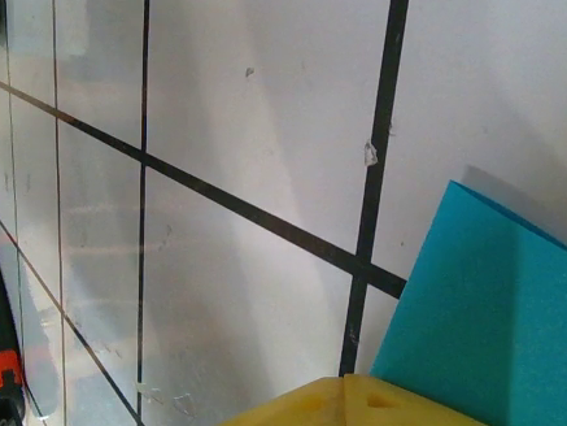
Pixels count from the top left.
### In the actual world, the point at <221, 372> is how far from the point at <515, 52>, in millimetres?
Close to 109 millimetres.

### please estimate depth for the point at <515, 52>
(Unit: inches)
Roughly 2.6 inches from the viewpoint.

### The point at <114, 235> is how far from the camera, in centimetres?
Its depth is about 19.8 centimetres.

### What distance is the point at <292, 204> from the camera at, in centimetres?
About 10.7 centimetres.

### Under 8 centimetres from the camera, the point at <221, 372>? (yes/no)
No

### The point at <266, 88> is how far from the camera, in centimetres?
About 11.1 centimetres.

